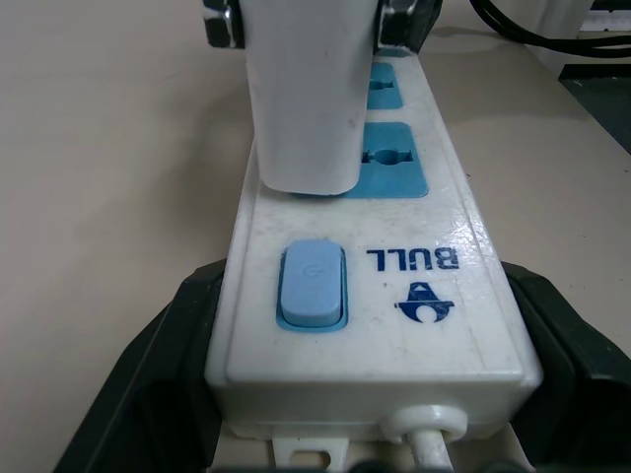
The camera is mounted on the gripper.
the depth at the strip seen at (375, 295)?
7.5 centimeters
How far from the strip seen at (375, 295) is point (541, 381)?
3.2 centimeters
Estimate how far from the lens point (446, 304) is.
7.3 centimeters
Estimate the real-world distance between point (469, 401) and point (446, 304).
1.7 centimeters
